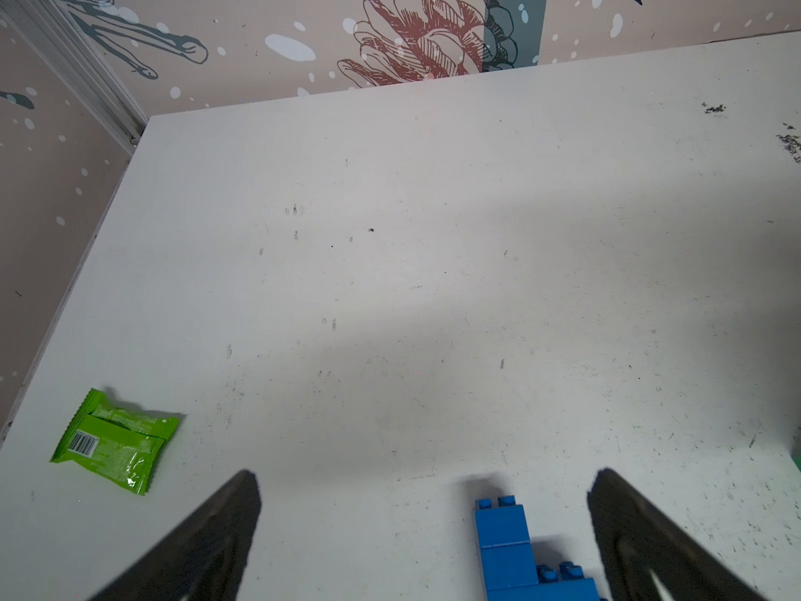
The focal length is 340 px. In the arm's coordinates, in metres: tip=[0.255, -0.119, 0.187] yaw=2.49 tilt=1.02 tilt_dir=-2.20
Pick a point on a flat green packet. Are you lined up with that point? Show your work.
Flat green packet: at (115, 442)
Spot straight below the gripper: (430, 503)
Error right in the picture ≈ -0.247 m
Error up in the picture ≈ 0.039 m
Picture right, in the arm's axes = (cos(yaw), sin(yaw)) = (cos(2.49), sin(2.49)) = (-0.795, 0.606)
Picture up, in the arm's axes = (-sin(yaw), cos(yaw)) = (-0.606, -0.795)
Move = error right × picture right + error up × picture up = -0.247 × (-0.795, 0.606) + 0.039 × (-0.606, -0.795) = (0.173, -0.181) m
Goal = tip + move = (0.255, -0.119) + (0.173, -0.181) = (0.428, -0.300) m
Length of the move = √(0.173² + (-0.181)²) = 0.250 m
Lined up (within 0.02 m)? 0.250 ≥ 0.02, so no
